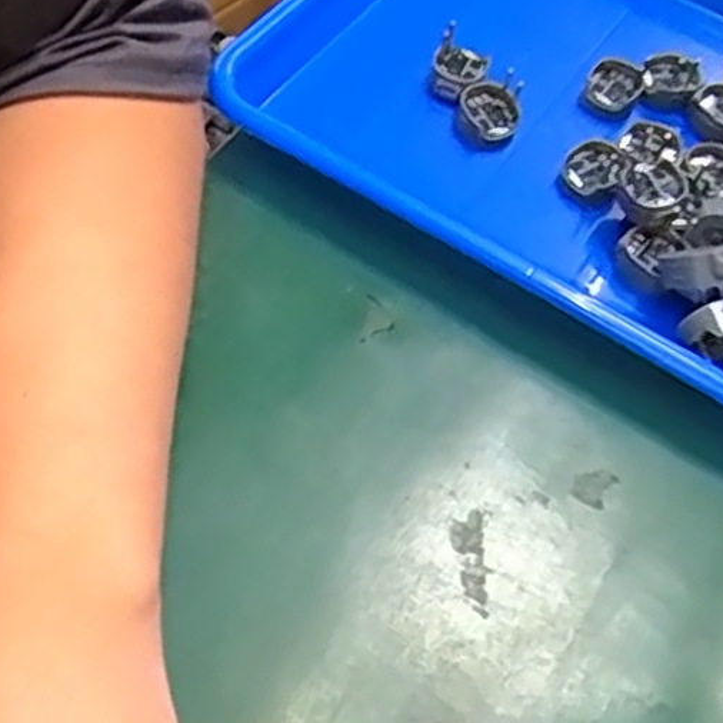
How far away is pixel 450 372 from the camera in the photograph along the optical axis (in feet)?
1.258

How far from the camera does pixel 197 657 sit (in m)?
0.315

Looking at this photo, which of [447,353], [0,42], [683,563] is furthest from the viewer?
[447,353]

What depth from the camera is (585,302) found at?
14.39 inches

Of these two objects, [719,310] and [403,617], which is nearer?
[403,617]

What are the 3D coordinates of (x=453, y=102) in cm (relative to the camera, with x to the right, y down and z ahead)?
(4.2, -11.8, 44.3)

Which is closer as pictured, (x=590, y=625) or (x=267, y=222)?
(x=590, y=625)

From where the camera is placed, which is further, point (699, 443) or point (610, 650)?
point (699, 443)

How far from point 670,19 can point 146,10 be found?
0.974 ft

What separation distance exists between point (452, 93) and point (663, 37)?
0.481 feet

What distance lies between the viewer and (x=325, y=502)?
0.347 metres

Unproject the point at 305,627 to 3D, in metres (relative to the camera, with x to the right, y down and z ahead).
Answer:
(-0.018, 0.084, 0.323)

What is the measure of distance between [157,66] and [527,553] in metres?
0.214

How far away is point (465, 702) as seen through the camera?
0.319 m

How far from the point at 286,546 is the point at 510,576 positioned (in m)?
0.076

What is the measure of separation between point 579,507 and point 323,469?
91mm

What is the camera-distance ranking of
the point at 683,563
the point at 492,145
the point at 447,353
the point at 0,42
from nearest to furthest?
the point at 0,42 → the point at 683,563 → the point at 447,353 → the point at 492,145

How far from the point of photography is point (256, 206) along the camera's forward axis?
413 millimetres

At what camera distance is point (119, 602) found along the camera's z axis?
0.277 m

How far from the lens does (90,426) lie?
0.300 metres

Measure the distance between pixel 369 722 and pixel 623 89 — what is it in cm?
30.1

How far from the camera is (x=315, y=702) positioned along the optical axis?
1.026ft

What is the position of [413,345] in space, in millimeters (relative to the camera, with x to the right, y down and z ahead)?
(20, -7, 387)
